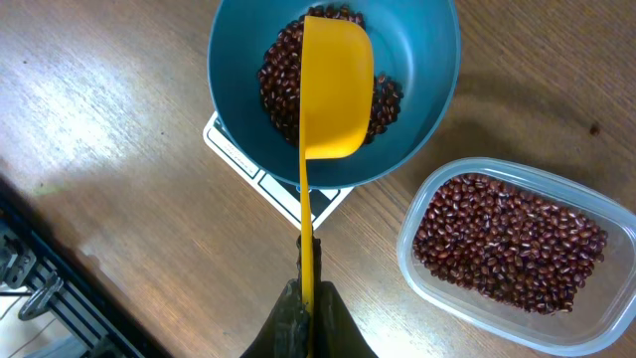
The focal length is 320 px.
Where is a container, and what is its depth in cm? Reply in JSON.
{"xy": [574, 333], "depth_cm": 23.4}
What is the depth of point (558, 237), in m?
0.26
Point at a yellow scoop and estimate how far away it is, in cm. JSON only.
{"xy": [336, 70], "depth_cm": 12.8}
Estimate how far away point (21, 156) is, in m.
0.41
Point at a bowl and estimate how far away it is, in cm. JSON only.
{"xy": [411, 26], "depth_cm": 23.7}
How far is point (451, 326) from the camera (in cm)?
31.7
